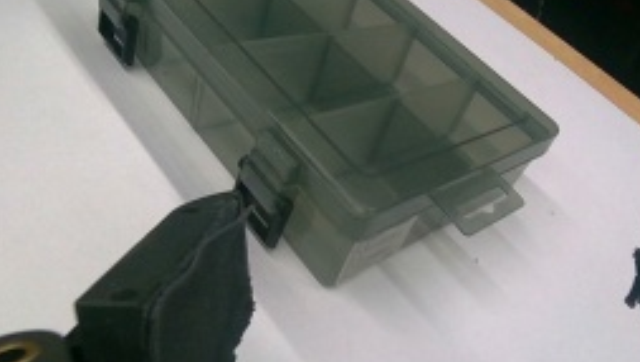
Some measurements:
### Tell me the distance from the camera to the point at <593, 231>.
The camera is 10.9 inches from the point at <593, 231>.

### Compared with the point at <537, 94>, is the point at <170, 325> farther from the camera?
No

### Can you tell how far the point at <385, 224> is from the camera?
The depth is 7.4 inches.

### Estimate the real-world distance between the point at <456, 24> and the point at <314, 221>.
11.0 inches or so.

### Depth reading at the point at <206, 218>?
Its depth is about 3.3 inches.

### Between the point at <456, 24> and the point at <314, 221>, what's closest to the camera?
It looks like the point at <314, 221> is nearer.

